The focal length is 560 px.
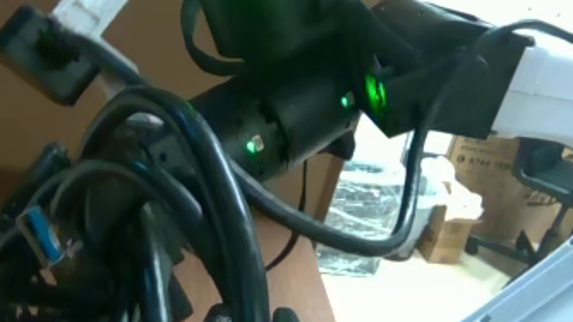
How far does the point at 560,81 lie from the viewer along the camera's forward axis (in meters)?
0.30

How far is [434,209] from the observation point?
8.498ft

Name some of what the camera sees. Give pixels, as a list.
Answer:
- thick black wire [349,238]

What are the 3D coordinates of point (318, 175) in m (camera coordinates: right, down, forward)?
(0.055, 0.025, 0.988)

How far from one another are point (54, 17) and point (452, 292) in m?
2.50

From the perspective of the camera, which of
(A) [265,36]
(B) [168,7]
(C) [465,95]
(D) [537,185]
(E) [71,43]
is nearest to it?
(E) [71,43]

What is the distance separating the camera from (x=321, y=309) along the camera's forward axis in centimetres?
76.0

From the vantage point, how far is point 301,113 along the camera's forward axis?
0.28 meters

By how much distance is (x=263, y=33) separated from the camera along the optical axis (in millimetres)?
262

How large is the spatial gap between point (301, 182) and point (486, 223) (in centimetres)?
208.2

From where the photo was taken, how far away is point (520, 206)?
109.66 inches

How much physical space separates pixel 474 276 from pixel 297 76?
259.4cm

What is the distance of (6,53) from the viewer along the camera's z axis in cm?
22.0

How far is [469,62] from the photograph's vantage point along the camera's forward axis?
273 millimetres

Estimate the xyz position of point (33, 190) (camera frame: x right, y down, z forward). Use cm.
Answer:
(-13.0, 1.5, 28.1)

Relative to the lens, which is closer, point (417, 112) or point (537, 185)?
point (417, 112)

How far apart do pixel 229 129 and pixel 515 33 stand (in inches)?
6.00

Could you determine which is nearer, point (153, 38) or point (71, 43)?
point (71, 43)
